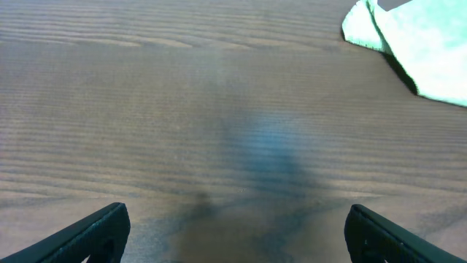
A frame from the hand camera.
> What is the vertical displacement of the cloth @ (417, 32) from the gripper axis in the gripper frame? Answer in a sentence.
Relative to where the jaws point in the wrist view, the cloth is 2.1 inches up.
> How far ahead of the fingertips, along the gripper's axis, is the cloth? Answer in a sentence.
The forward offset of the cloth from the gripper's fingertips along the gripper's pointing direction is 10.5 inches.
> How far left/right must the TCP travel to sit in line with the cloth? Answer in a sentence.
Measured sideways from the fingers, the position of the cloth is 9.5 inches to the right.
